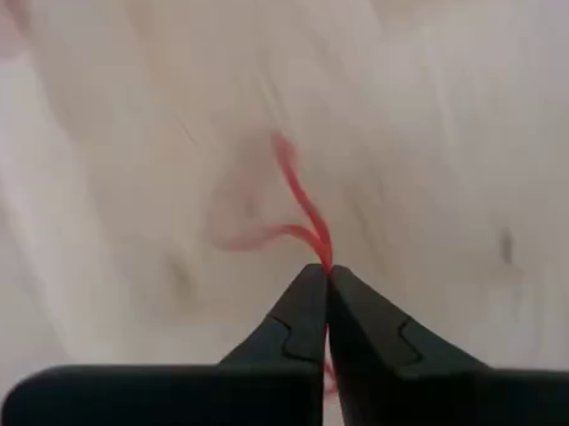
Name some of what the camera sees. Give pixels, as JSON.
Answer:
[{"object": "red rubber band", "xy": [303, 216]}]

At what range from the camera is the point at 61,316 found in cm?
19.1

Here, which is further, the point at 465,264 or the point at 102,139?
the point at 102,139

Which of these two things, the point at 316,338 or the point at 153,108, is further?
the point at 153,108

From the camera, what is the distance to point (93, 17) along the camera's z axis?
0.568 ft

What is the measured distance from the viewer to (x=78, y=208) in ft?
0.600

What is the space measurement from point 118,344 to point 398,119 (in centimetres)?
15.5

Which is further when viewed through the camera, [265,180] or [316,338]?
[265,180]

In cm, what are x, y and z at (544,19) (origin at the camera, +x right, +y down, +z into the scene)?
(8.7, -6.5, 13.2)

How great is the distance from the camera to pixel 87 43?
17.5 cm

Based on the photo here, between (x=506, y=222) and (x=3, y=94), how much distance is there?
0.728 feet

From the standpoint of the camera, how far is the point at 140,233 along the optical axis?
0.579 feet

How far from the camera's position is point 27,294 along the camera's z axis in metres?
0.195

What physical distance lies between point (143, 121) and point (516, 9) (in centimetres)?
14.7

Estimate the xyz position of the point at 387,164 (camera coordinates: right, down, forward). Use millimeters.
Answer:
(38, -18, 148)

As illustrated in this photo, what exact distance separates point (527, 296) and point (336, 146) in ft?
0.285

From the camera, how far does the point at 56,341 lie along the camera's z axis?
193 mm

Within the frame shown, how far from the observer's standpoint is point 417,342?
65 mm
